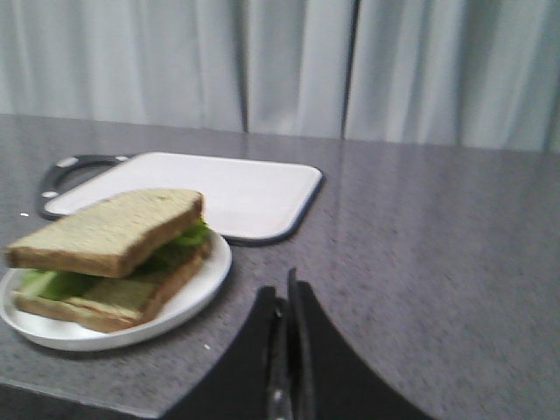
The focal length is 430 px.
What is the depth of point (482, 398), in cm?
27.3
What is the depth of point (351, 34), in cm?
73.8
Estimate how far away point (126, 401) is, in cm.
27.1
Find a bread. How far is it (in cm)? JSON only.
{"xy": [114, 234], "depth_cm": 32.8}
